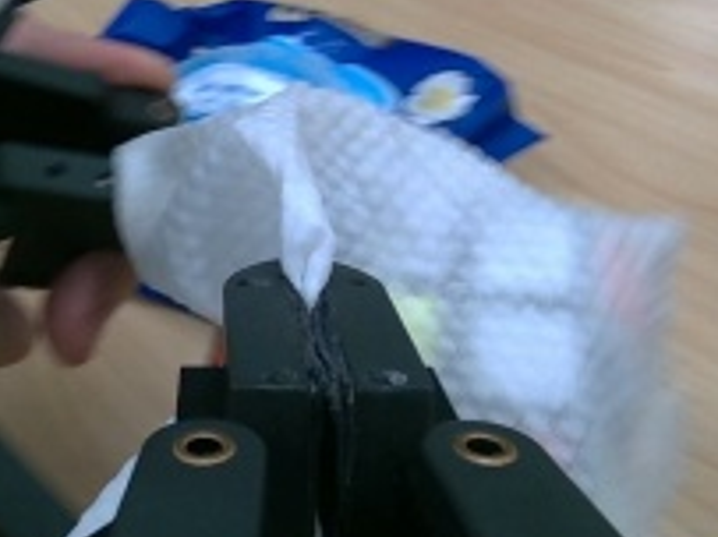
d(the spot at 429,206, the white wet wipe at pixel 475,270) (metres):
0.013
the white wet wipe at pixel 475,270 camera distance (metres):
0.133
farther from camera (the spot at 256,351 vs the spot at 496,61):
spot at 496,61
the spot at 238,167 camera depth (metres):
0.131
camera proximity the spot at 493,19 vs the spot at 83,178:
spot at 83,178
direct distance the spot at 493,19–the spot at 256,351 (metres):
0.336
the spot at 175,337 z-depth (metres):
0.261
